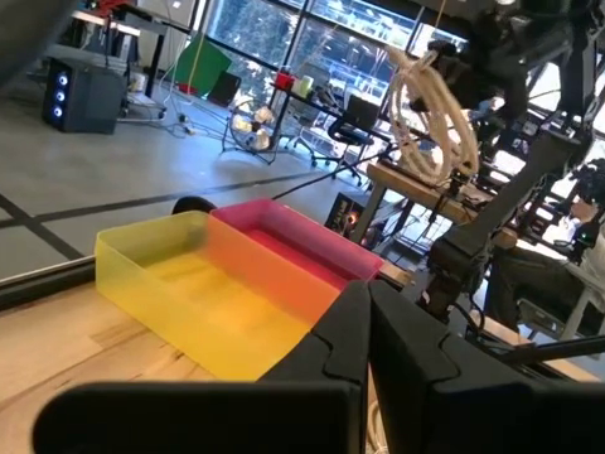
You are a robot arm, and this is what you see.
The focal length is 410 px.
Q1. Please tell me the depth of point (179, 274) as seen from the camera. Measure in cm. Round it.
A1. 57 cm

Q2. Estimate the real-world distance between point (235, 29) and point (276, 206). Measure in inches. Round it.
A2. 199 in

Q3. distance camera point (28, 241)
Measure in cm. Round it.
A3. 192 cm

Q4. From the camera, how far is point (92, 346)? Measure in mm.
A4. 408 mm

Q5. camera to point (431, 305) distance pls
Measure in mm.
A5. 678 mm

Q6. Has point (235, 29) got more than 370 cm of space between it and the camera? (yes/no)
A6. yes

